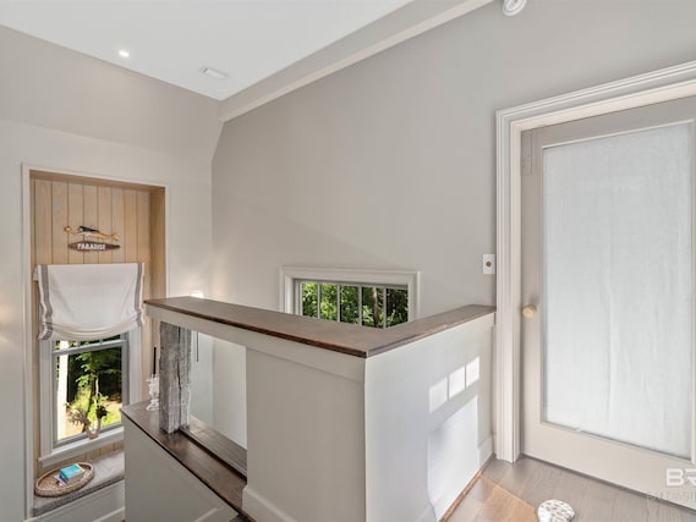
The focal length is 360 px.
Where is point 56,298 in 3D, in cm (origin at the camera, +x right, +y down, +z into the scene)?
(-266, 35, 333)

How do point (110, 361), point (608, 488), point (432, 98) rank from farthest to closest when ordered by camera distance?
1. point (110, 361)
2. point (432, 98)
3. point (608, 488)

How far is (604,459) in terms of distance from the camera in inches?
67.1

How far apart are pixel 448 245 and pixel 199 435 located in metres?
1.82

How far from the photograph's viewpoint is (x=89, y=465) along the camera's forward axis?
3.53 m

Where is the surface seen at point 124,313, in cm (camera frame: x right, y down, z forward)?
(-231, 54, 374)

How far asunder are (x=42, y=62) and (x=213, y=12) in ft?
4.76

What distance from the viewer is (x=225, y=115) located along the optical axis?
12.2 feet

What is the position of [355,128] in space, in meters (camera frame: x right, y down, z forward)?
(0.06, -0.99, 2.67)

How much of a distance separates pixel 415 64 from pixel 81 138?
9.58ft

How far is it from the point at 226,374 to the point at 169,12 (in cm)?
328

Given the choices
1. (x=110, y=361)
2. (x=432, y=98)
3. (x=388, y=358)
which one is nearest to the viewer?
(x=388, y=358)

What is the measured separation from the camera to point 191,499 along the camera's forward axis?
1.83 metres

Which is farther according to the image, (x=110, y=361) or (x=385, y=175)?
(x=110, y=361)

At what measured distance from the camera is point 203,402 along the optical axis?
13.3 ft

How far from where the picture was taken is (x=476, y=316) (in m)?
1.71

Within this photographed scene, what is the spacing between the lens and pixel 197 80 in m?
3.21

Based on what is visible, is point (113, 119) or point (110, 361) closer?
point (113, 119)

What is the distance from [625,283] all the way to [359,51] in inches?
84.9

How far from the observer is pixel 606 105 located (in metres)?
1.62

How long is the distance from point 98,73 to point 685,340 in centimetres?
418

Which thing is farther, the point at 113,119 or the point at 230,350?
the point at 230,350

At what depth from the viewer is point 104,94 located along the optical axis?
3042 millimetres
